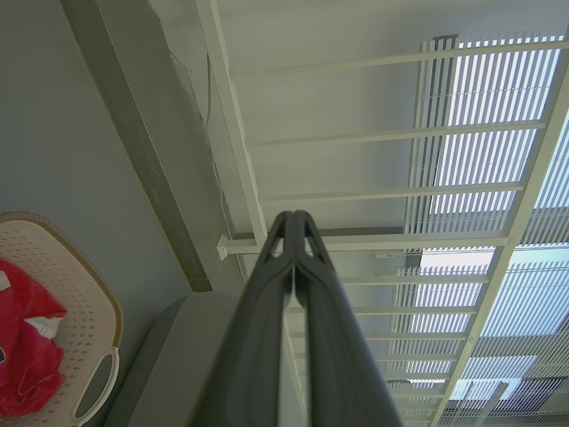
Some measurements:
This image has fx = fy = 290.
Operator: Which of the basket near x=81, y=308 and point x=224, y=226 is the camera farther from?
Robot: point x=224, y=226
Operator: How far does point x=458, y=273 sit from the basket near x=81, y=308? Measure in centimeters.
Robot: ~115 centimeters
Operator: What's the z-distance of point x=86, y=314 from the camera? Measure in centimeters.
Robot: ~46 centimeters
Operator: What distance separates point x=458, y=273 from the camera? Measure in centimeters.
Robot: ~108 centimeters
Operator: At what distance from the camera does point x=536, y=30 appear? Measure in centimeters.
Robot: ~68 centimeters
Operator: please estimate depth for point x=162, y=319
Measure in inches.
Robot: ~28 inches
